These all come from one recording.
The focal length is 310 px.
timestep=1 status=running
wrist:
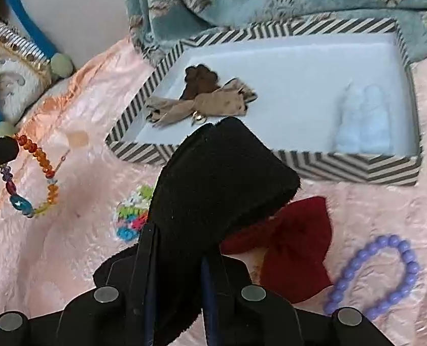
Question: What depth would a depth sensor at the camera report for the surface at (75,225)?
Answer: It's 33.6 cm away.

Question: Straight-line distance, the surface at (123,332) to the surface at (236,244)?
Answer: ~18.3 cm

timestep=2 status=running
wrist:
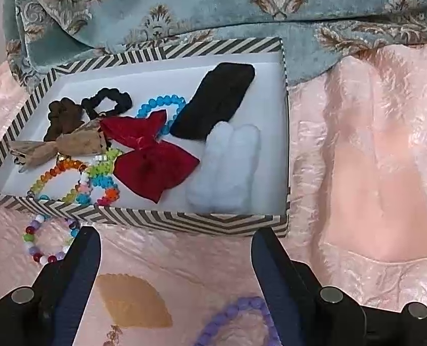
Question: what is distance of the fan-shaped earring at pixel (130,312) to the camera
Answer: 21.6 cm from the camera.

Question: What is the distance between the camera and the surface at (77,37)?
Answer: That's 43.2 cm.

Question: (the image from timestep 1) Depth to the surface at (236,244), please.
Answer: The surface at (236,244) sits about 24.5 cm away.

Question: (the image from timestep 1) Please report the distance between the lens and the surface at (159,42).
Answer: Looks like 51.2 cm.

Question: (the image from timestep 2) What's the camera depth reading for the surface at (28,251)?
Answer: Depth: 26.2 cm.

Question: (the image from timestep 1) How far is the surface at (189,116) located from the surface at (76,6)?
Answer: 53.5 cm or so.

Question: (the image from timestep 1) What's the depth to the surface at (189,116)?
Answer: About 38.3 cm.

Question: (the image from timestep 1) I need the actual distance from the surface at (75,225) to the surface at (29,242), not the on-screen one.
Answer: ~6.8 cm

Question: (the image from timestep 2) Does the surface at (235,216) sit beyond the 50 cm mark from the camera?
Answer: no

